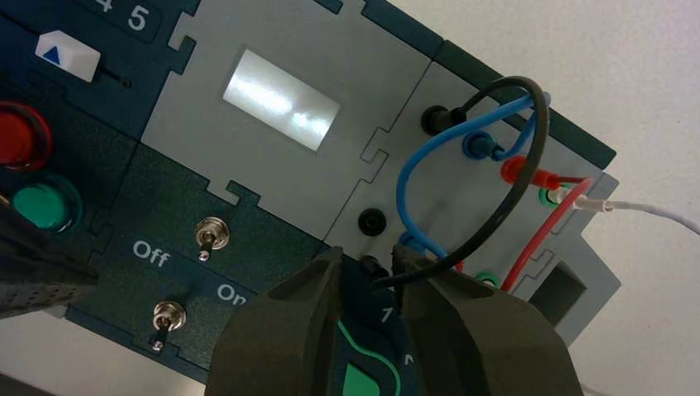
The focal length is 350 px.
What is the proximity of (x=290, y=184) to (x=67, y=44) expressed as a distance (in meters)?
0.108

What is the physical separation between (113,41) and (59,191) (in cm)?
7.5

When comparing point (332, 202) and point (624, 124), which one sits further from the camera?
point (624, 124)

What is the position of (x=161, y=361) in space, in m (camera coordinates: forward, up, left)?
(0.194, -0.093, 0.104)

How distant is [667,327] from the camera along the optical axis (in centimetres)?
28.7

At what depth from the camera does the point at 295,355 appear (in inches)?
2.71

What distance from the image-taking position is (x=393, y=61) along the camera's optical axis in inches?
6.15

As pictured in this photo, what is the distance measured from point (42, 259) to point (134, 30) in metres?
0.102

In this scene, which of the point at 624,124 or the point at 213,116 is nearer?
the point at 213,116

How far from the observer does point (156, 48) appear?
15.5 centimetres

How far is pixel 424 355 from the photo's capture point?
0.353ft

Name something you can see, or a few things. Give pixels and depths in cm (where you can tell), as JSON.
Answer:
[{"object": "empty black socket", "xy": [371, 221], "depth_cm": 17.2}, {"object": "white wire", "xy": [652, 210]}, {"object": "blue wire", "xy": [404, 176]}, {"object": "black wire", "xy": [538, 147]}, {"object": "red wire", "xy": [548, 223]}]

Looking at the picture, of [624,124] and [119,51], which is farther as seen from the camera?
[624,124]

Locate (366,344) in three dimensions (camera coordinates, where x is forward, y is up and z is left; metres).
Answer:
(0.170, -0.072, -0.009)

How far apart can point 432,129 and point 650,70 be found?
0.196m

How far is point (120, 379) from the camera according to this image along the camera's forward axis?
0.989 feet

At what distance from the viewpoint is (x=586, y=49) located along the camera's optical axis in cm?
23.7

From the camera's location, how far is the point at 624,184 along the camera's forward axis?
25.8 centimetres
